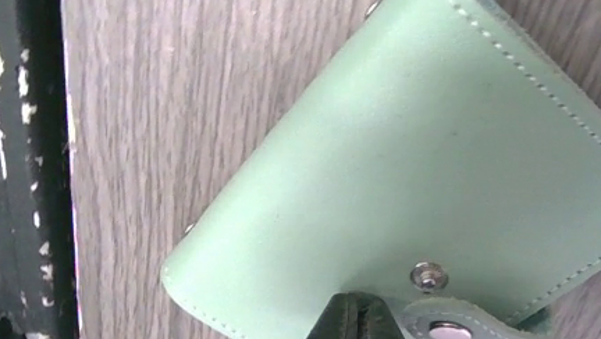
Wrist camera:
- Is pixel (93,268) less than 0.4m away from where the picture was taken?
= yes
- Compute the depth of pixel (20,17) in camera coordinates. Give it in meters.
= 0.149
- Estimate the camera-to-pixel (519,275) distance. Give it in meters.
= 0.132
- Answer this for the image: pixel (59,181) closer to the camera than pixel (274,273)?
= no
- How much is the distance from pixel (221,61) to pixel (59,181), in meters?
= 0.063
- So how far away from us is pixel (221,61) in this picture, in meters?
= 0.143
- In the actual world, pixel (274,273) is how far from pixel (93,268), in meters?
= 0.066
